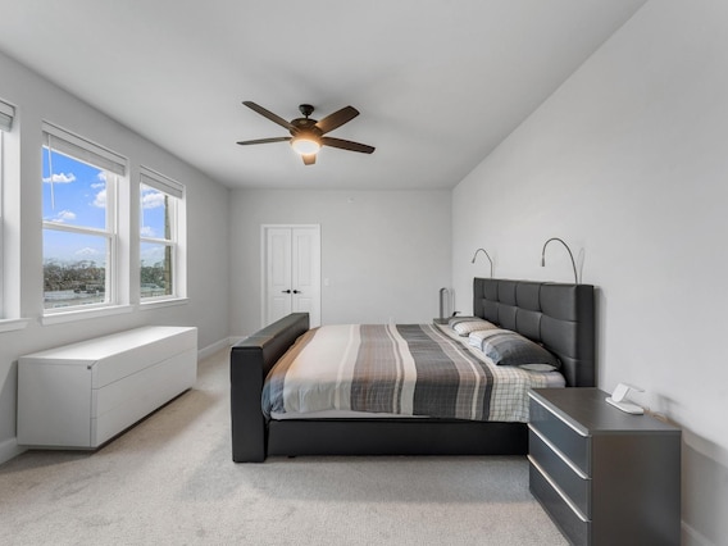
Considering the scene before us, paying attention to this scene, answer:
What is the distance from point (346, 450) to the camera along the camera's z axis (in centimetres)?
214

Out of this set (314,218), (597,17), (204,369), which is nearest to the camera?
(597,17)

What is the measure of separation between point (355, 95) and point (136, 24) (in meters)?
1.36

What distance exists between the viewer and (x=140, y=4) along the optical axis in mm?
1725

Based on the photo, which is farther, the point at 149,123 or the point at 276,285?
the point at 276,285

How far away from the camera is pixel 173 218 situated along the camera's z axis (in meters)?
4.29

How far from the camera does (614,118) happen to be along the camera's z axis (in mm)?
1920

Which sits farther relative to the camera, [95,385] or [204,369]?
[204,369]

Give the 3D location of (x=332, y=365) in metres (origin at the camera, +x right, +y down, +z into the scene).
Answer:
(-0.20, 0.61, 2.23)

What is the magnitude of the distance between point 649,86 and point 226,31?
222 centimetres

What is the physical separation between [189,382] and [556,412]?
317 cm

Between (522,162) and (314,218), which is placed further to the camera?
(314,218)

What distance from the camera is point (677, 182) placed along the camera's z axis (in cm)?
152

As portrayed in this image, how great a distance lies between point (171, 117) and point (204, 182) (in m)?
1.83

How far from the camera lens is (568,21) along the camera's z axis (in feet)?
5.91

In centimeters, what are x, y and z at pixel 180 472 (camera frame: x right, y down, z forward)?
(-110, 120, 206)

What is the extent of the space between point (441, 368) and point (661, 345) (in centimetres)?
112

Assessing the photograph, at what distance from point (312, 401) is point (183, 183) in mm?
3446

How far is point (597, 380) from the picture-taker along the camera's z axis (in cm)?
204

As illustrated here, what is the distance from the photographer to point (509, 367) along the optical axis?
86.4 inches

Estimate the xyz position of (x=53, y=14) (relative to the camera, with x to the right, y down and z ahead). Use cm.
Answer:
(-163, -136, 181)

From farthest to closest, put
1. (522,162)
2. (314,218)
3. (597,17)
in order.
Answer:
(314,218) > (522,162) > (597,17)

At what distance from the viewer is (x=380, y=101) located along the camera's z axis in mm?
2665
